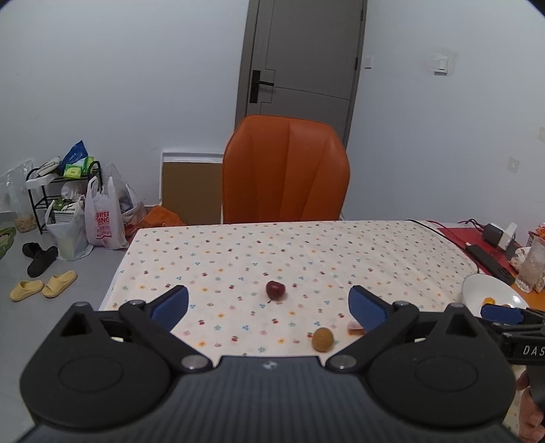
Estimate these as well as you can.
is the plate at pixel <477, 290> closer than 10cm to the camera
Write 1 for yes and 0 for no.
0
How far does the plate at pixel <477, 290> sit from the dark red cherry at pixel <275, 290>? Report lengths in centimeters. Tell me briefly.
Best guess: 37.1cm.
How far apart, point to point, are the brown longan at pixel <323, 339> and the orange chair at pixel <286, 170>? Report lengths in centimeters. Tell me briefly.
80.6cm
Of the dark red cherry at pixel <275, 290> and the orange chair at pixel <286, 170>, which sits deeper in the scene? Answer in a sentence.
It's the orange chair.
